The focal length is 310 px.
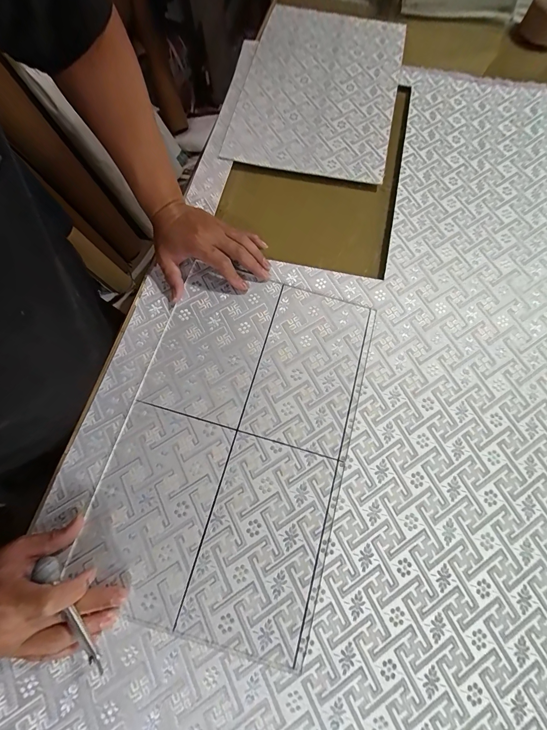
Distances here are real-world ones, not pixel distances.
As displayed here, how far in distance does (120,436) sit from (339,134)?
0.581 meters

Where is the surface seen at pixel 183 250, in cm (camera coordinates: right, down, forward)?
(-11.7, -14.9, 39.9)

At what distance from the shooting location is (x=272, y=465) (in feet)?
1.182

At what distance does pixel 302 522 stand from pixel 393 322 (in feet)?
0.915

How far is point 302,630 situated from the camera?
0.313m

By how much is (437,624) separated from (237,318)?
0.409 m

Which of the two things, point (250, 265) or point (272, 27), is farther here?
point (272, 27)

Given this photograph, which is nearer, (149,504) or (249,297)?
(149,504)

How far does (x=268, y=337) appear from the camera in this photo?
0.415 meters

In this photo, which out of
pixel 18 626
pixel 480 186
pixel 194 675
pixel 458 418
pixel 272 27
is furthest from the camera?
pixel 272 27

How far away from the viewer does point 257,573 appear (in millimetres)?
328

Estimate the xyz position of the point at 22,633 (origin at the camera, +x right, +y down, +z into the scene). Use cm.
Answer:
(-22.5, 24.0, 27.4)

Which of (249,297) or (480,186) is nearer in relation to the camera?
(249,297)

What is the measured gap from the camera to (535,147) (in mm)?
513

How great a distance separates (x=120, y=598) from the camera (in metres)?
0.311

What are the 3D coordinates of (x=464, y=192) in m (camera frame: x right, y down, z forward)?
(0.302, -0.271, 0.484)

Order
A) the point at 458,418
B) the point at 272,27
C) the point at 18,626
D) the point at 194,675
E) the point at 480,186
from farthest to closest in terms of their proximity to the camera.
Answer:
1. the point at 272,27
2. the point at 480,186
3. the point at 458,418
4. the point at 194,675
5. the point at 18,626

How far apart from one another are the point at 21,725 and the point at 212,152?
0.747 m

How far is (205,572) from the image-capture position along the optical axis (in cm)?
32.8

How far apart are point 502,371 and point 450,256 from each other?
7.11 inches

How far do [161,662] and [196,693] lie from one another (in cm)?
4.5

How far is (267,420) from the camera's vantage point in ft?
1.236

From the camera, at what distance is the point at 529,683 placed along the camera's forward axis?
16.9cm
